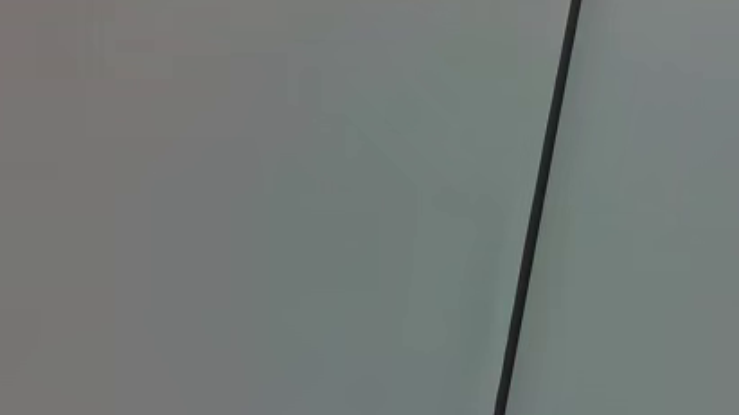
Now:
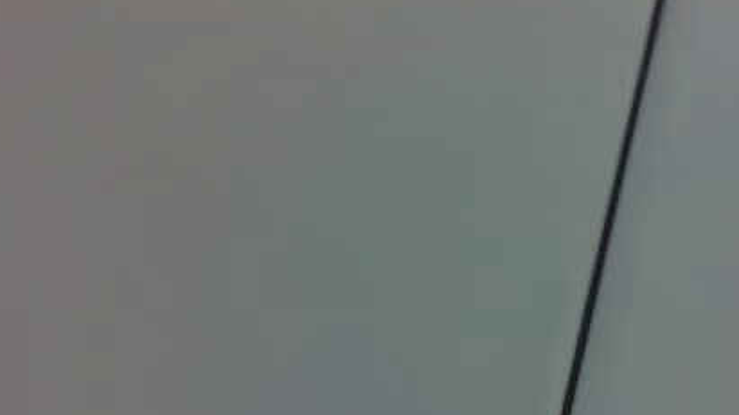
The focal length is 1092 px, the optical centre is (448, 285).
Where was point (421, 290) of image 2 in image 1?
[356, 223]
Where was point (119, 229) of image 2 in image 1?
[38, 176]
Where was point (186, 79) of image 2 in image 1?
[97, 18]
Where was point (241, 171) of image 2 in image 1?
[162, 111]
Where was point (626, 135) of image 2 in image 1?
[556, 56]
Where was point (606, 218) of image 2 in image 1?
[540, 141]
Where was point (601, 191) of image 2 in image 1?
[534, 114]
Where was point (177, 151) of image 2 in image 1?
[93, 93]
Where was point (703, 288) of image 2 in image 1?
[640, 206]
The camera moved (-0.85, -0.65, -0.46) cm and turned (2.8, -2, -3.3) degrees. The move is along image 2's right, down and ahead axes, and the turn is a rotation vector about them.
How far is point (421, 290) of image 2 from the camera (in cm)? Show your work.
Same point in image 1: (356, 223)
Lens distortion: small
With the camera's turn undone = (356, 223) rotated by (-2.8, 2, 3.3) degrees = (397, 272)
Shift in x = 397 - 421 = -24 px
Pixels from centre = 397 - 448 = -51 px
Depth = (focal length * move right - pixels from centre * move ahead) / shift = (1092 * (-0.85) - (-51) * (-0.46)) / (-24) = (-928.2 - 23.46) / (-24) = -951.66 / (-24) = 39.7 cm
